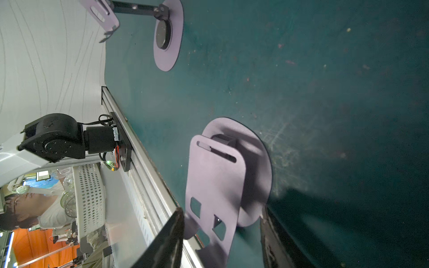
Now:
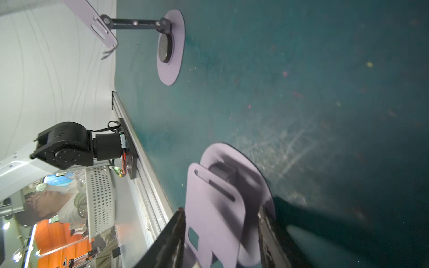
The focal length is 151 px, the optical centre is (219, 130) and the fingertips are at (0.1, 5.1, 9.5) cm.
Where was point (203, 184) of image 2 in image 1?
[204, 153]
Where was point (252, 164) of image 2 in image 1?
[250, 131]
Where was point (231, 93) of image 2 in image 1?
[230, 69]
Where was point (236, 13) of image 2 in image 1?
out of view
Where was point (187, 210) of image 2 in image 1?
[188, 181]
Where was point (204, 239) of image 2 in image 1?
[206, 205]
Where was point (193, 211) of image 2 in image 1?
[195, 182]
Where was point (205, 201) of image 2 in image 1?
[206, 169]
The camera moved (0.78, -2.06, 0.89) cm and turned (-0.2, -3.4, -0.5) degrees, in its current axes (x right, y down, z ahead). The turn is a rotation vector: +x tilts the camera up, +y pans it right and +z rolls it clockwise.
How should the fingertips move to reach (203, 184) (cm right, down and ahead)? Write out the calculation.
In image 1: (204, 153)
Lens distortion: small
With the camera's turn undone = (204, 153) rotated by (0.2, 3.4, 0.5) degrees = (213, 152)
Shift in y = 152 - 184 = -32 px
Pixels from centre = 152 - 130 = 22 px
Depth = (focal length * move down - pixels from centre * move ahead) / shift = (151 * (-2.06) - 22 * 0.89) / (-32) = (-311.06 - 19.58) / (-32) = -330.64 / (-32) = 10.3 cm
Right of the camera ≈ -1.1 cm
Down from the camera ≈ 3.5 cm
Offset = (right, down, depth) - fingertips = (-1.1, 3.5, 10.3) - (0.1, 5.1, 9.5) = (-1.2, -1.6, 0.8) cm
Between the fingers? maybe
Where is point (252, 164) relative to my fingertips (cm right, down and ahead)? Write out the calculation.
In image 1: (250, 131)
Lens distortion: small
With the camera's turn undone = (250, 131) rotated by (0.2, 3.4, 0.5) degrees = (259, 131)
Shift in y = 131 - 164 = -33 px
Pixels from centre = 131 - 130 = 1 px
Depth = (focal length * move down - pixels from centre * move ahead) / shift = (151 * (-2.06) - 1 * 0.89) / (-33) = (-311.06 - 0.89) / (-33) = -311.95 / (-33) = 9.5 cm
Right of the camera = (x - centre x) * depth / focal length = (252 - 219) * 9.5 / 151 = 2.1 cm
Down from the camera = (y - centre y) * depth / focal length = (164 - 130) * 9.5 / 151 = 2.1 cm
Offset = (right, down, depth) - fingertips = (2.1, 2.1, 9.5) - (0.1, 5.1, 9.5) = (2.0, -3.0, 0.0) cm
Between the fingers? no
